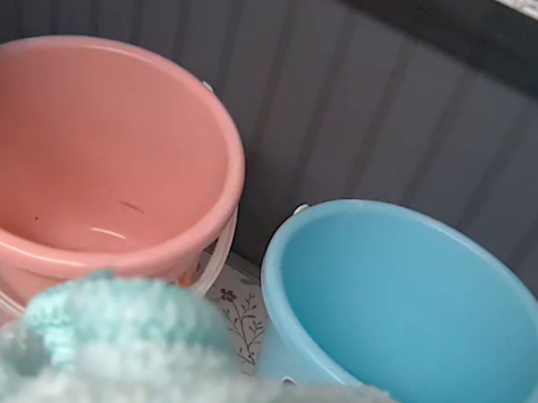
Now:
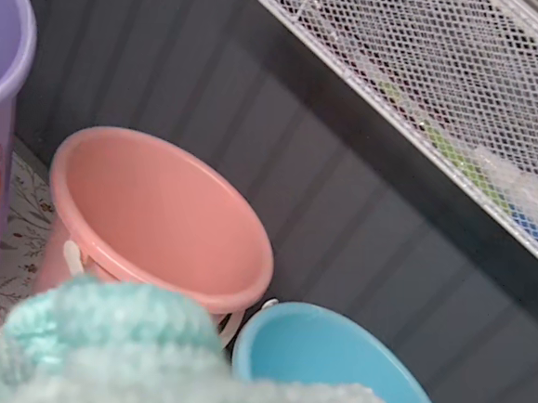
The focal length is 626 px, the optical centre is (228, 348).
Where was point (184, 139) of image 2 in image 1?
[183, 67]
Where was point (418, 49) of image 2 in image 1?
out of view
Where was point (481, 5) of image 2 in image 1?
out of view
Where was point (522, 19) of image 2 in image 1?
out of view
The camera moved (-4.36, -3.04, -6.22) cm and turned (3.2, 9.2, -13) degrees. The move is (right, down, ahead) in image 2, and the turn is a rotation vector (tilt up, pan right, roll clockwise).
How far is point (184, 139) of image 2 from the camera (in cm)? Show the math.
Same point in image 1: (183, 67)
Lens distortion: small, but non-square pixels can throw off triangulation
Depth ~ 74.2 cm
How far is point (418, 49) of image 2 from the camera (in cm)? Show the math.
Same point in image 1: out of view, so can't triangulate
Depth ~ 49.9 cm
